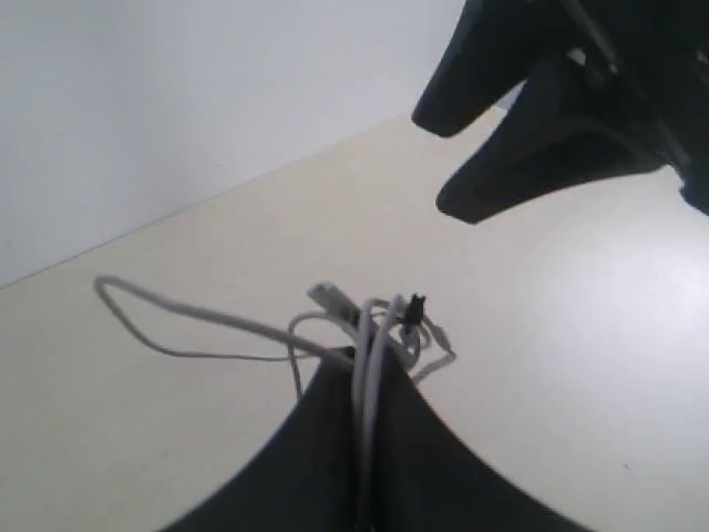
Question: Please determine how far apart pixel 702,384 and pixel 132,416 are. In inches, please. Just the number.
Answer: 19.7

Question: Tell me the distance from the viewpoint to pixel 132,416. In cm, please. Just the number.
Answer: 44.6

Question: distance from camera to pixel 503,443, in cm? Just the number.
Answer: 44.2

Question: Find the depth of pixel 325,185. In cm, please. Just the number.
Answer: 74.9

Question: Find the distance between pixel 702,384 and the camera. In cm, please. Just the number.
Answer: 50.1

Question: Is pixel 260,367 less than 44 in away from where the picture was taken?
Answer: Yes

